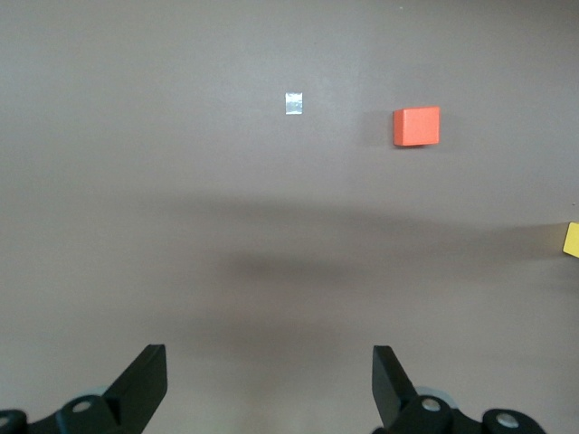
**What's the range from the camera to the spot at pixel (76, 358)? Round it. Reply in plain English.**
From the viewpoint of this photo, the spot at pixel (76, 358) is 24 inches away.

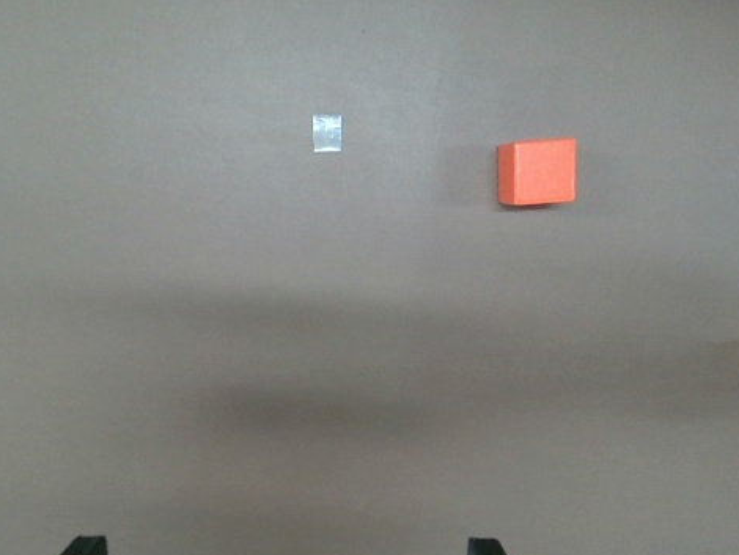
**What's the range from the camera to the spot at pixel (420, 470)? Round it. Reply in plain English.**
From the viewpoint of this photo, the spot at pixel (420, 470) is 23 inches away.

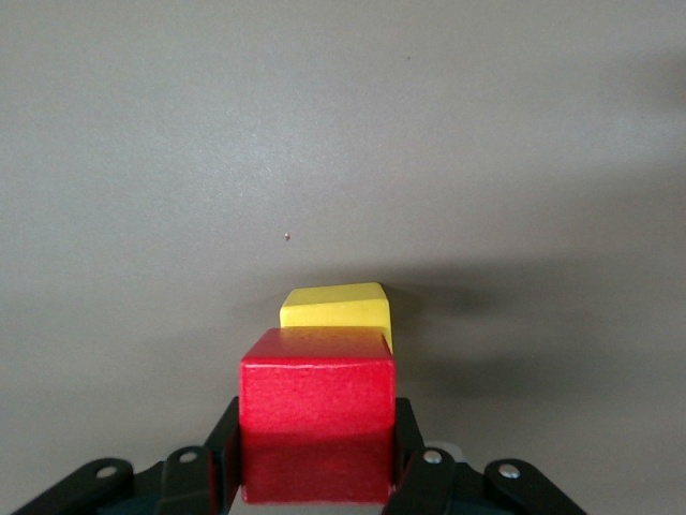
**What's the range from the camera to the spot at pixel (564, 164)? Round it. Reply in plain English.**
From the viewpoint of this photo, the spot at pixel (564, 164) is 9 inches away.

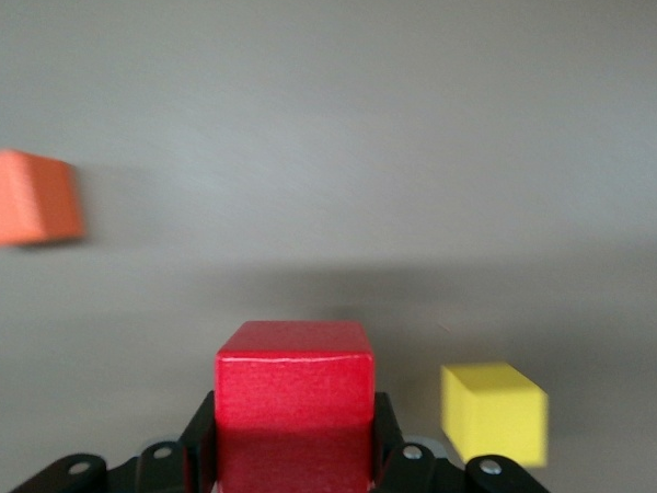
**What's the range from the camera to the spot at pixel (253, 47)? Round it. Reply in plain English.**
From the viewpoint of this photo, the spot at pixel (253, 47) is 11 inches away.

